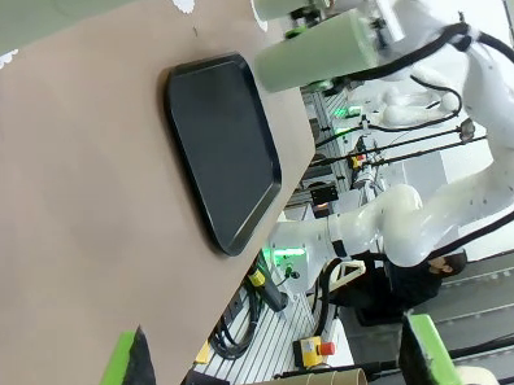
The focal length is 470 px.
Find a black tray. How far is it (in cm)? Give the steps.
Location: (217, 121)
Opposite edges: (198, 62), (254, 229)
Size in pixels = √((254 − 198)² + (229 − 62)²) = 176 px
Real size ≈ 26.3 cm
Distance = focal length × real size / size in pixels = 470 × 26.3 / 176 = 70.2 cm
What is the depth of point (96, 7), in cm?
24.8
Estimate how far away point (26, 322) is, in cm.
28.8
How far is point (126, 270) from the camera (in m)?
0.416
